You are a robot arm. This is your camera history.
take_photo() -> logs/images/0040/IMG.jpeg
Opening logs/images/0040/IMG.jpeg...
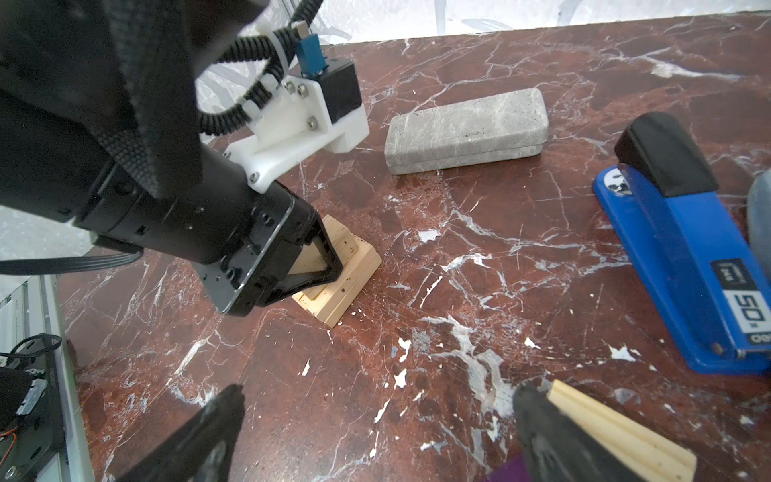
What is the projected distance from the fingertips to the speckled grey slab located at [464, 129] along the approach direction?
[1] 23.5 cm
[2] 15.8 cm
1
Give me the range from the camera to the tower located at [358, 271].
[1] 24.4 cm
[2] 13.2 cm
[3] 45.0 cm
1
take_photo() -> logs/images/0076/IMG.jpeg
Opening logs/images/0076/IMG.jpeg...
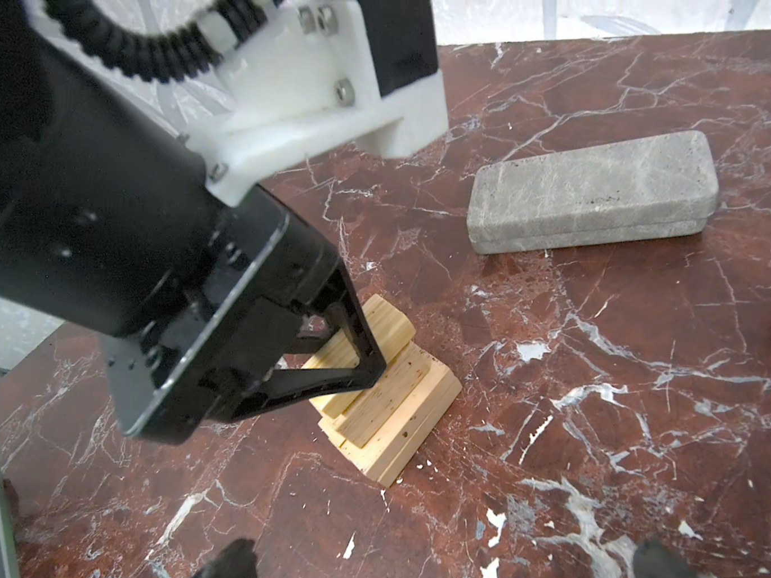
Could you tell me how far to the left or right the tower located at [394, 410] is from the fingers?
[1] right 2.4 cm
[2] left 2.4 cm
2
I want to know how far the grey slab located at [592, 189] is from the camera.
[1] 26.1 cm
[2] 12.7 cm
1
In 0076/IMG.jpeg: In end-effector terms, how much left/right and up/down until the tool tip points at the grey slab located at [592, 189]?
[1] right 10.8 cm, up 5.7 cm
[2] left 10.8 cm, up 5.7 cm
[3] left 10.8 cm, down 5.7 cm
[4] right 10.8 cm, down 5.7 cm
1
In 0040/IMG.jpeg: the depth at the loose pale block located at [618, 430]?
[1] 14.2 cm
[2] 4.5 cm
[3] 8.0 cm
1
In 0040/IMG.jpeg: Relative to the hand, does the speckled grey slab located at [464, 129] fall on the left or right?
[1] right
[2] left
1
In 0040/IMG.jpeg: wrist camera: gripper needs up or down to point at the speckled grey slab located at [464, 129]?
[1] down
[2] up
2
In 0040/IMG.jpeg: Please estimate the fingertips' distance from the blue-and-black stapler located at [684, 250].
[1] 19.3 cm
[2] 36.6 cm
1
